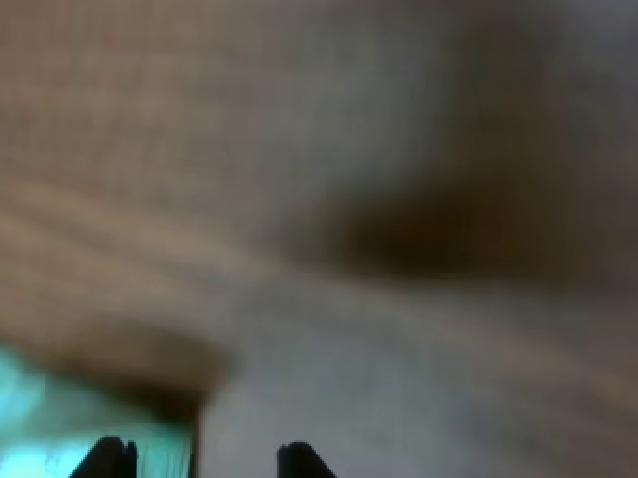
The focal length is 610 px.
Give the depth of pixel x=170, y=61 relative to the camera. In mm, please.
115mm
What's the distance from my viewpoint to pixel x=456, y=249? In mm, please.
116mm
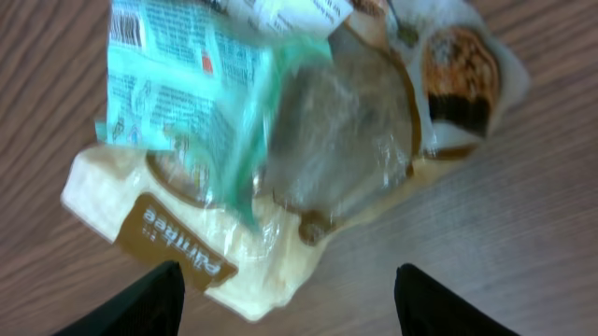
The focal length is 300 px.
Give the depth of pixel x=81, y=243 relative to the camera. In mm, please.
245mm
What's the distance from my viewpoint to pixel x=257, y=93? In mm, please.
130mm
